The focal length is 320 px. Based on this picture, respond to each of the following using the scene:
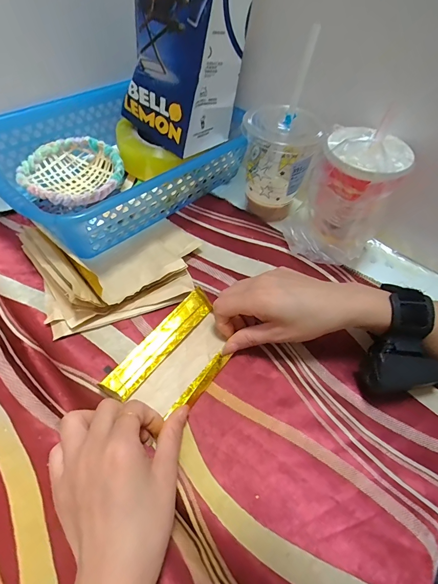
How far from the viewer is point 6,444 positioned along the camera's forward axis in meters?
0.26

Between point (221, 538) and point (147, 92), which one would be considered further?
point (147, 92)

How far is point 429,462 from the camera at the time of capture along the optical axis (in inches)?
10.30

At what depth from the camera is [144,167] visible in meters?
0.45

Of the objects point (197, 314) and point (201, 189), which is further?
point (201, 189)

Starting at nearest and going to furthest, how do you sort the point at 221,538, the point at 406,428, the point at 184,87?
the point at 221,538 < the point at 406,428 < the point at 184,87

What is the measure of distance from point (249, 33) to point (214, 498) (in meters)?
0.48

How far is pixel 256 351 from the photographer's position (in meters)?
0.31

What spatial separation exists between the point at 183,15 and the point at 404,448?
0.45m

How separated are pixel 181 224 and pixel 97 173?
0.494ft

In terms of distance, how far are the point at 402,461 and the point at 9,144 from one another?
1.821 feet

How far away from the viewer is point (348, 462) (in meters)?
0.26

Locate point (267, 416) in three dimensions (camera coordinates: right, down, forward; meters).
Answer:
(0.042, 0.108, 0.276)

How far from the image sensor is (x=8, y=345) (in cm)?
32.2

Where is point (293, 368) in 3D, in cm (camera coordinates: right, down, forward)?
(7.2, 7.4, 30.6)

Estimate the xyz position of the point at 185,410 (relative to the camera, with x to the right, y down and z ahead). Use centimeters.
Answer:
(-2.7, 9.7, 26.0)

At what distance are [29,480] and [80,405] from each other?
0.213ft

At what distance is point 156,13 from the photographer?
1.072 ft

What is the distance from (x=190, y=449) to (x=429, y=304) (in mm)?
236

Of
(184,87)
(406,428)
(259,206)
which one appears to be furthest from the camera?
(259,206)

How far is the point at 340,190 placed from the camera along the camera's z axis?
1.085 feet

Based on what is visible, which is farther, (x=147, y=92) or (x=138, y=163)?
(x=138, y=163)

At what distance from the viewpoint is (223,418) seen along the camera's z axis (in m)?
0.30
